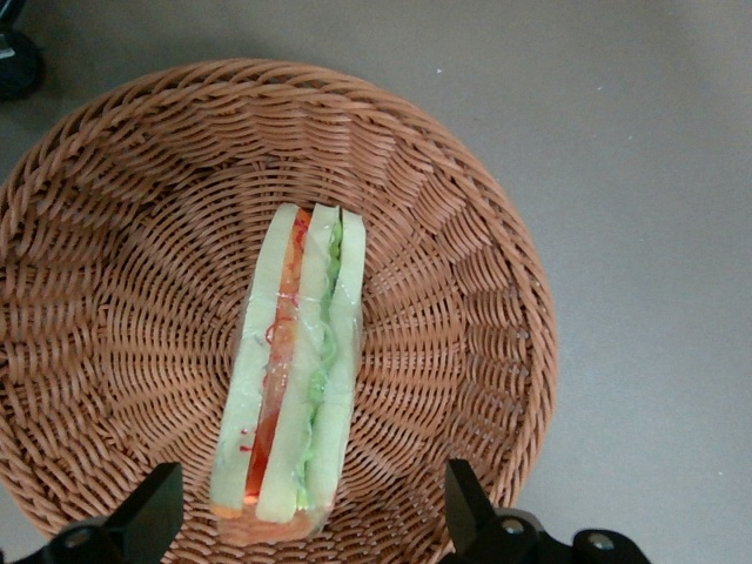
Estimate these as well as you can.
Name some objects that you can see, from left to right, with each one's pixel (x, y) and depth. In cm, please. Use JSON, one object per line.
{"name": "brown wicker basket", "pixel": [131, 233], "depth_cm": 25.3}
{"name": "black plastic object", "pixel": [146, 524], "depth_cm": 11.3}
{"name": "wrapped sandwich", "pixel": [282, 442], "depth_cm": 17.3}
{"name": "black plastic object", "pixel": [479, 532], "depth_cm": 10.3}

